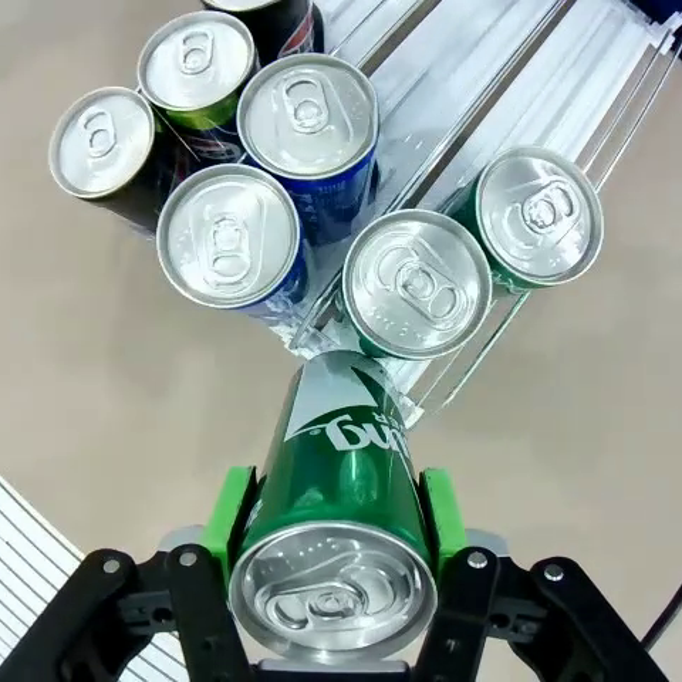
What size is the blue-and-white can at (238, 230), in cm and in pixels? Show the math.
Actual size ~ 5.1 cm
Edges: (220, 307), (253, 168)
Size in the image = sqrt((253 - 220)**2 + (307 - 168)**2) = 143 px
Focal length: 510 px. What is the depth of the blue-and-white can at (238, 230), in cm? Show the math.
Distance from the camera = focal length * actual size / size in the image = 510 * 5.1 / 143 = 18.2 cm
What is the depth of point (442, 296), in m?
0.169
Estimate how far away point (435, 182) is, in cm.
30.2
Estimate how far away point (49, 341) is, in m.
0.326
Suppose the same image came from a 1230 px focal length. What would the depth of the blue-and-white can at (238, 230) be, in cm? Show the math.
Distance from the camera = focal length * actual size / size in the image = 1230 * 5.1 / 143 = 43.9 cm
